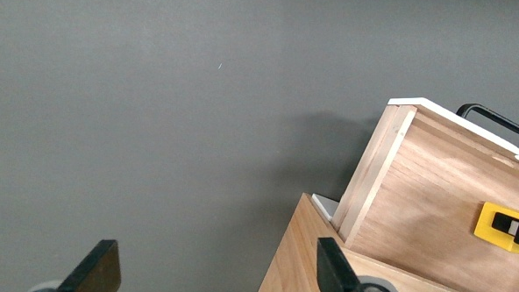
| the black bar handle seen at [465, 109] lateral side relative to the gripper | right |
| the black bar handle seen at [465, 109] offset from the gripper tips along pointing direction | 0.27 m |
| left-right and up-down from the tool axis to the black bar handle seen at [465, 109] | 0.29 m to the right, then 0.07 m up |
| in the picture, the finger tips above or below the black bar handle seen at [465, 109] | below |
